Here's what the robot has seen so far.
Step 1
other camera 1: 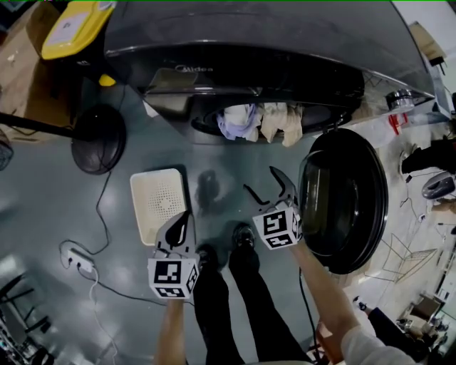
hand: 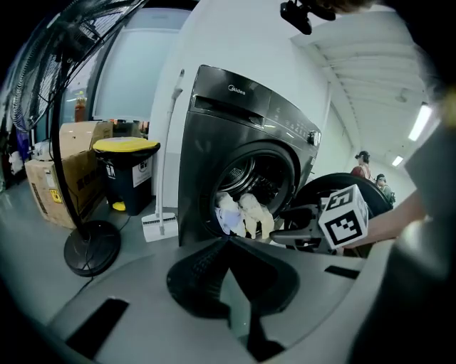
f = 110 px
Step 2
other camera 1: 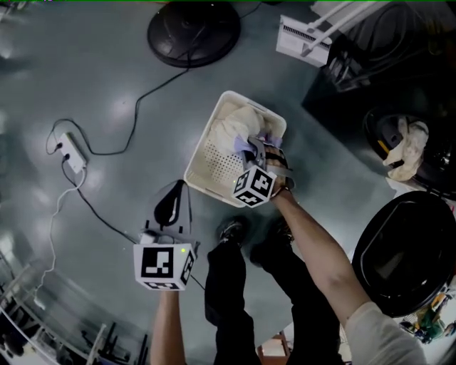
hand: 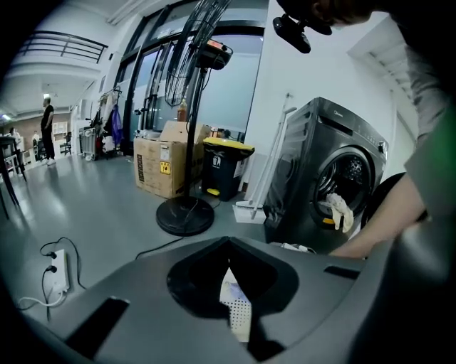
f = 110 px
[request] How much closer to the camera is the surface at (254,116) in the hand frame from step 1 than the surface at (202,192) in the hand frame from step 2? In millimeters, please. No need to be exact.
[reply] 857 millimetres.
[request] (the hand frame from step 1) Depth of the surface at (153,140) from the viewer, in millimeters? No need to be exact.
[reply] 759 millimetres.
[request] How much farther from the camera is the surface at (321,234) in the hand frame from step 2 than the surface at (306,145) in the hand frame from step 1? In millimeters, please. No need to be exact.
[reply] 115 millimetres.
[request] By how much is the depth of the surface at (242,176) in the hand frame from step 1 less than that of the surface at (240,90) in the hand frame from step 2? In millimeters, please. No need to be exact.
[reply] 299 millimetres.
